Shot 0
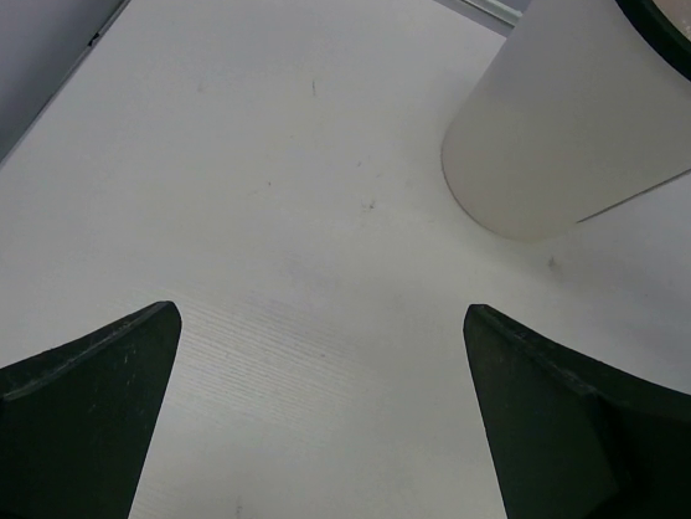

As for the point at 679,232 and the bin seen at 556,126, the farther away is the point at 679,232.
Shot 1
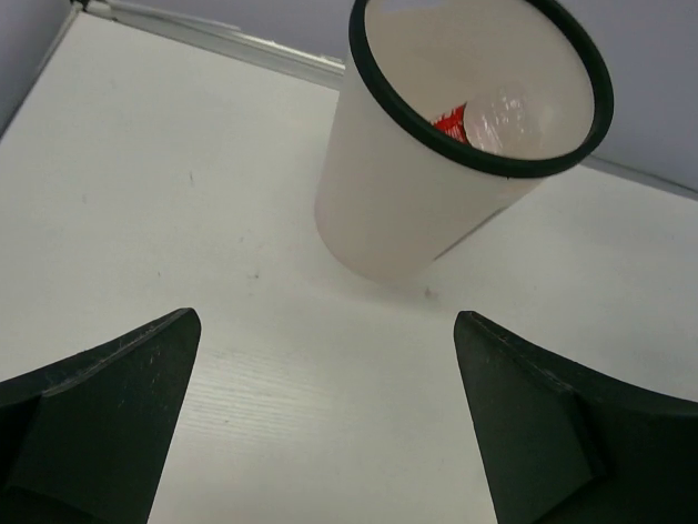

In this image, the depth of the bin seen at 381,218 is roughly 35.3 cm.
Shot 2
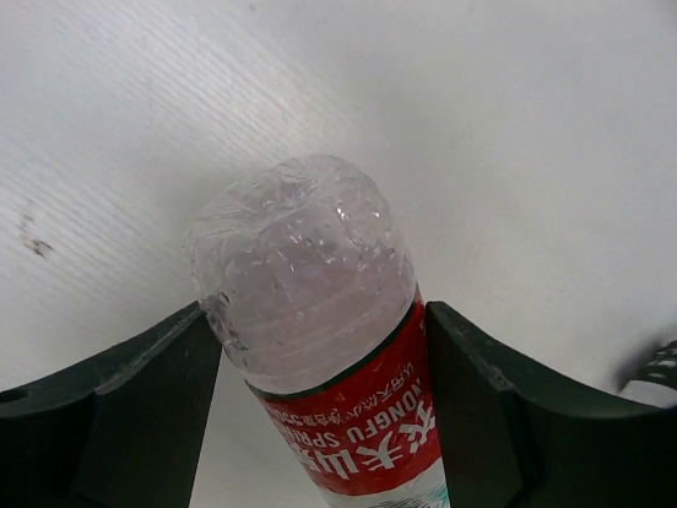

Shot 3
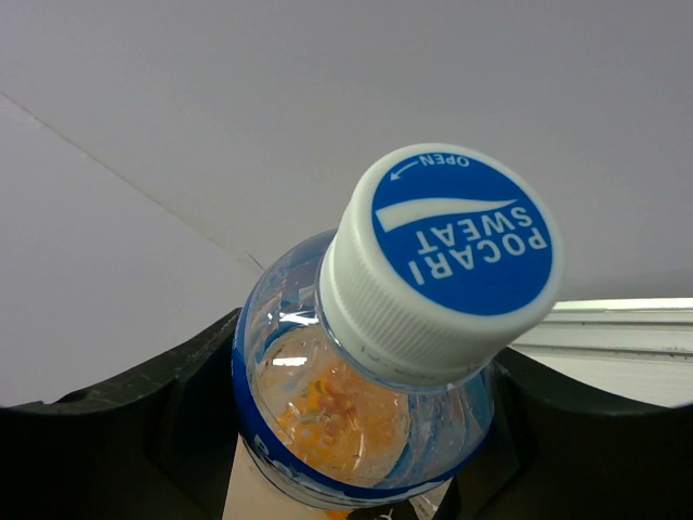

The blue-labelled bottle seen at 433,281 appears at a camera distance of 5.9 cm.
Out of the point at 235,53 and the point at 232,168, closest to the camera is the point at 235,53.
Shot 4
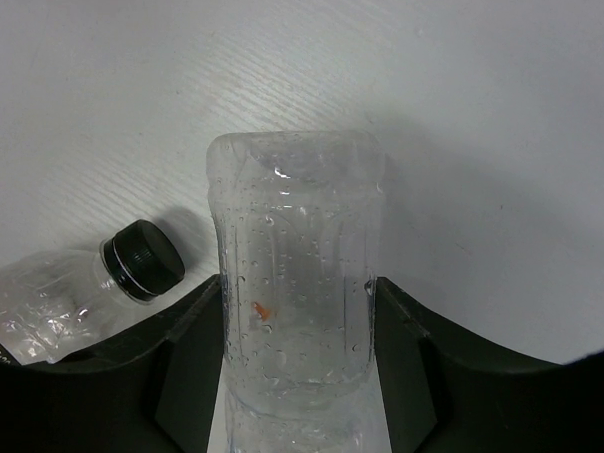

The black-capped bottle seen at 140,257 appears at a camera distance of 15.4 cm.
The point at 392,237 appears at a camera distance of 17.4 cm.
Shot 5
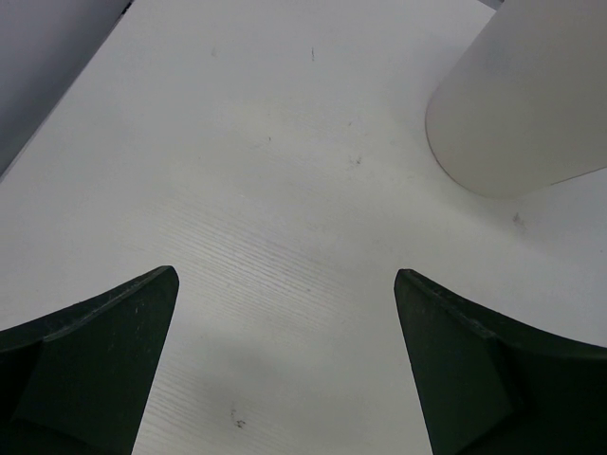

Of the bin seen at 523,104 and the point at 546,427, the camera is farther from the bin seen at 523,104.
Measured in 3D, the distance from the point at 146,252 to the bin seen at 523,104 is 32.7 cm.
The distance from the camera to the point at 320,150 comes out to 37.9 cm.
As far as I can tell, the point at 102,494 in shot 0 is 10.3 cm from the camera.
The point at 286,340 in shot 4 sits 14.1 cm from the camera.
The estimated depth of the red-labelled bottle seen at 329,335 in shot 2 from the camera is 11.9 cm.
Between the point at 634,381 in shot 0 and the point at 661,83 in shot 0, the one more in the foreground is the point at 634,381 in shot 0.
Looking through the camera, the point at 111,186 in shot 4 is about 17.6 cm away.
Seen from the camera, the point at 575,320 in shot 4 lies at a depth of 17.7 cm.
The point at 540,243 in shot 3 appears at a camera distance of 6.5 cm.
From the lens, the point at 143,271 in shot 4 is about 15.4 cm away.
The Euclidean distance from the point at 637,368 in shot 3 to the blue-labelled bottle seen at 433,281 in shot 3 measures 38.6 cm.
